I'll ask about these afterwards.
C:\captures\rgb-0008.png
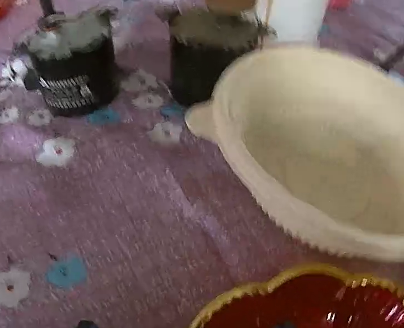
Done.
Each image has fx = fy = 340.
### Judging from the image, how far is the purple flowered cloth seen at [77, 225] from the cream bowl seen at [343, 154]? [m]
0.17 m

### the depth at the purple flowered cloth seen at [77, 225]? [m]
0.17 m

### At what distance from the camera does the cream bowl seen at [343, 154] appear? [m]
0.22 m

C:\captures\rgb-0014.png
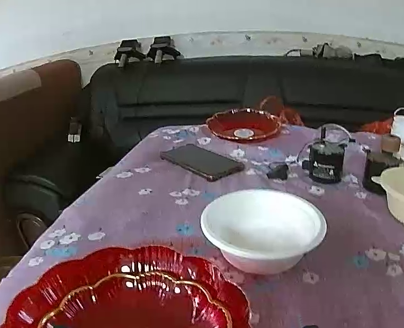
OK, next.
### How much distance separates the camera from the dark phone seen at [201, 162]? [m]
0.62 m

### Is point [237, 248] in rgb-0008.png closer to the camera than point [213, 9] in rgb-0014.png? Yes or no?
Yes

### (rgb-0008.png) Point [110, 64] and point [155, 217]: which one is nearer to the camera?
Point [155, 217]

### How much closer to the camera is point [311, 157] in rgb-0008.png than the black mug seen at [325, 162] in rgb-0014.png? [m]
0.31 m

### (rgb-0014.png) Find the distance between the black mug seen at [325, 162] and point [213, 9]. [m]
1.44 m

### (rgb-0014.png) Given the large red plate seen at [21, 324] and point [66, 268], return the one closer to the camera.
The large red plate seen at [21, 324]

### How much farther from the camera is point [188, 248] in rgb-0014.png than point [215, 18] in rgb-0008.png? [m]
0.17 m

